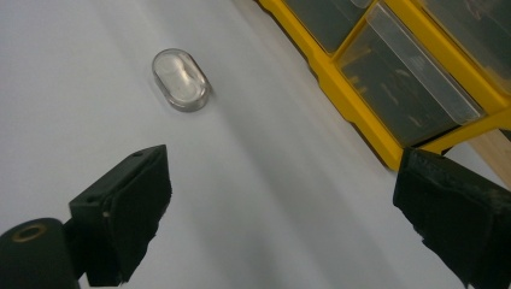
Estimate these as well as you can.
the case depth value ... 242 mm
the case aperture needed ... 41 mm
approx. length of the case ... 66 mm
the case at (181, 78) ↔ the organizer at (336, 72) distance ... 161 mm
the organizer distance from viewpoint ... 280 mm
